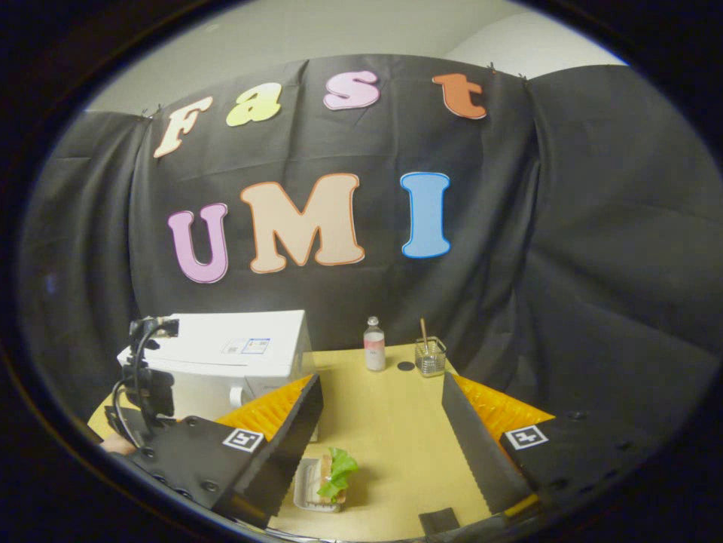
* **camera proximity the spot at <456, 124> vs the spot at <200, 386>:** the spot at <200, 386>
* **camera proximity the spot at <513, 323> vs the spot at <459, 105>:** the spot at <459, 105>
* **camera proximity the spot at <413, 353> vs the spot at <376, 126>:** the spot at <376, 126>
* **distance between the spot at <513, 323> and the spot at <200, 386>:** 39.2 in
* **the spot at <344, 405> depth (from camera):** 20.7 in
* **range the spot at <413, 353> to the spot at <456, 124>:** 34.5 in
